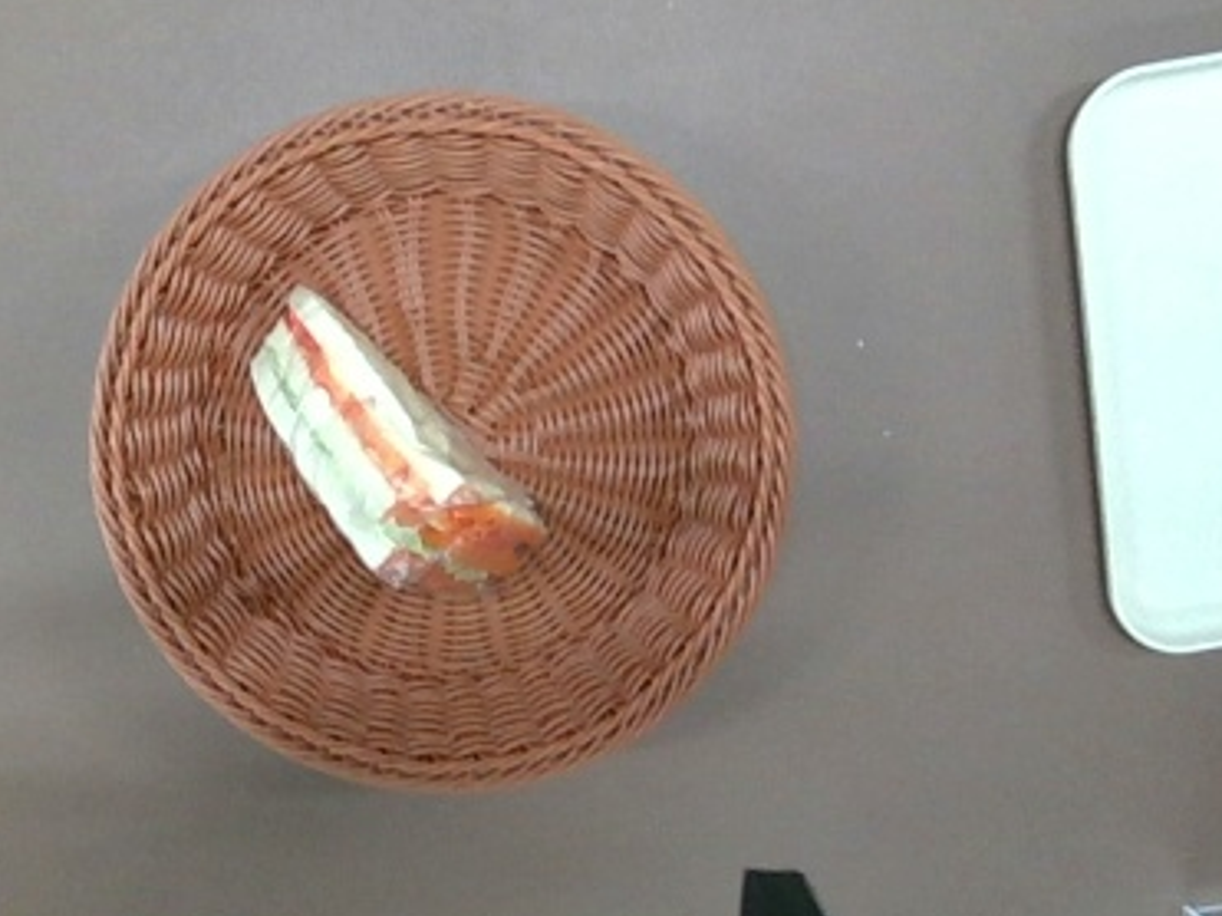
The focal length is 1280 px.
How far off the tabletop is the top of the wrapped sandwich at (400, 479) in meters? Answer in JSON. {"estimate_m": 0.127}
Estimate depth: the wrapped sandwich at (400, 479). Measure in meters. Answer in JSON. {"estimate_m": 0.475}
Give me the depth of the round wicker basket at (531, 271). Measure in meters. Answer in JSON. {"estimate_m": 0.564}
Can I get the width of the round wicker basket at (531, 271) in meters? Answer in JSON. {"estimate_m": 0.293}
